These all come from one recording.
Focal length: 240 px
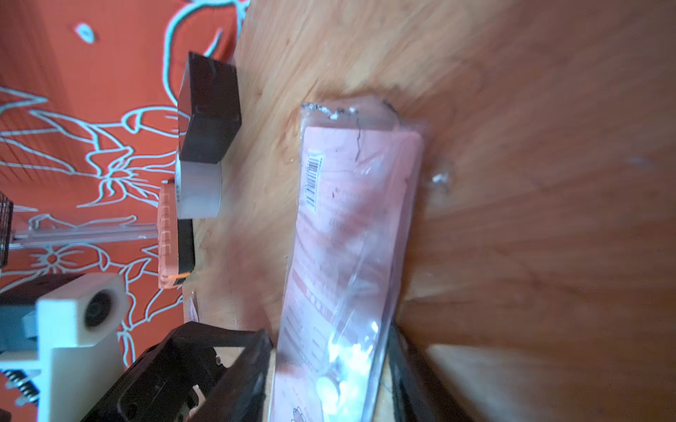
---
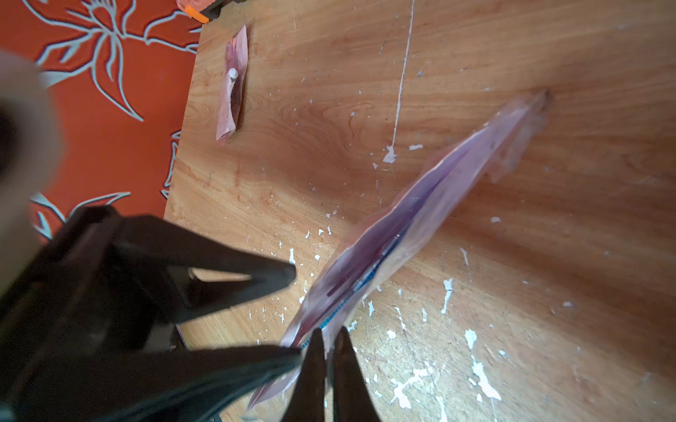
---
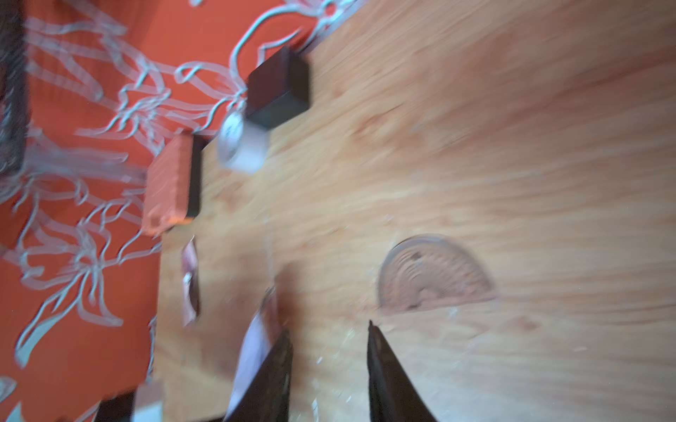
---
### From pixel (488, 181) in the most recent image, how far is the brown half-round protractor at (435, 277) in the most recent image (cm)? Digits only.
8.5

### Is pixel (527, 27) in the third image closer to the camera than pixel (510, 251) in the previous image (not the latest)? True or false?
false

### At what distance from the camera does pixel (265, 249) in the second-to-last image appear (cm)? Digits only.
28.4

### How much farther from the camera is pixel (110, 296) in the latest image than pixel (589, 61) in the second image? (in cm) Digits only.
52.8

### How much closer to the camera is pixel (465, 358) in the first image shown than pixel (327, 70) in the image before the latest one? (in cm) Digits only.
17.1

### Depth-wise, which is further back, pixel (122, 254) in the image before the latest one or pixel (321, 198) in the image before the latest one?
pixel (321, 198) in the image before the latest one

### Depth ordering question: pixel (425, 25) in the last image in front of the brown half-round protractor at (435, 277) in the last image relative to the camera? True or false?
false

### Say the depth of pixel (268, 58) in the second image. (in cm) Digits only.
32.9

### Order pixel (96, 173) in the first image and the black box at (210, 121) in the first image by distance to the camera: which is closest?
black box at (210, 121) in the first image

